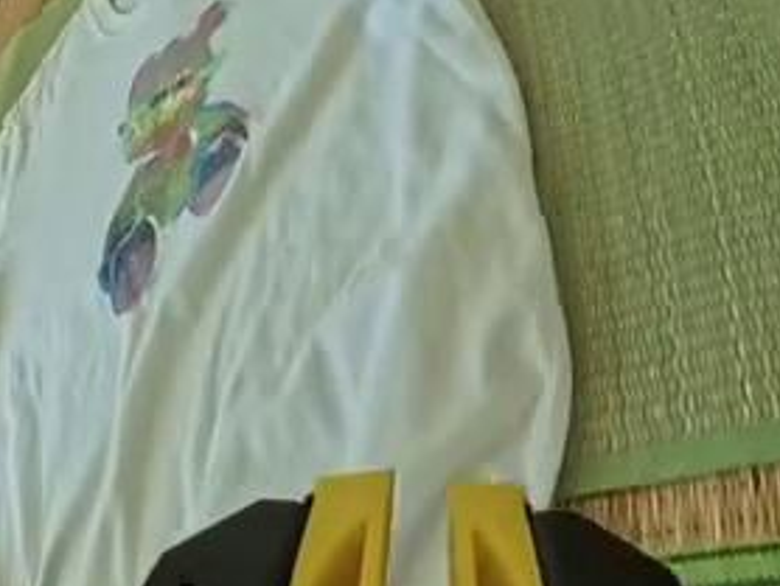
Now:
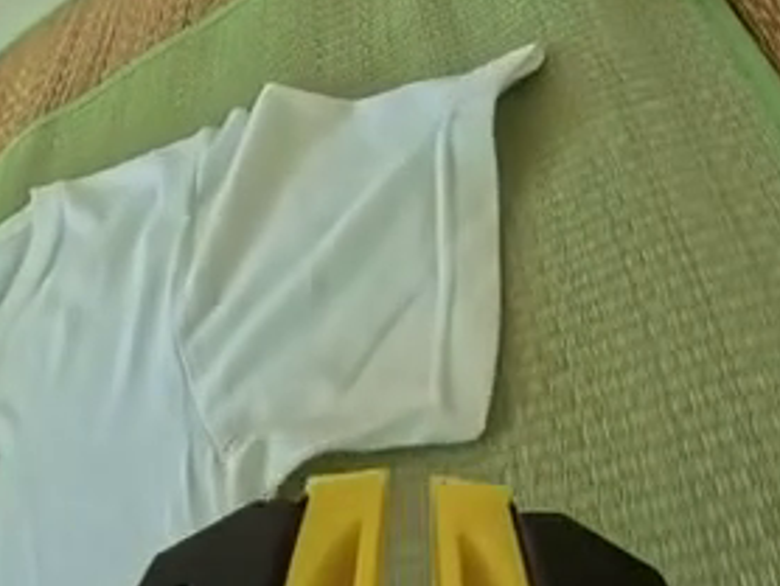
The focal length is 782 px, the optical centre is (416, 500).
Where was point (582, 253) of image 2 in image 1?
out of view
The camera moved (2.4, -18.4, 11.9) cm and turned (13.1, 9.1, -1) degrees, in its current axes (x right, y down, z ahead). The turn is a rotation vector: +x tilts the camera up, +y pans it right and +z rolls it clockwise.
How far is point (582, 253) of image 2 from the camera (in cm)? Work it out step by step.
In image 1: out of view, so can't triangulate
Depth ≈ 28.1 cm
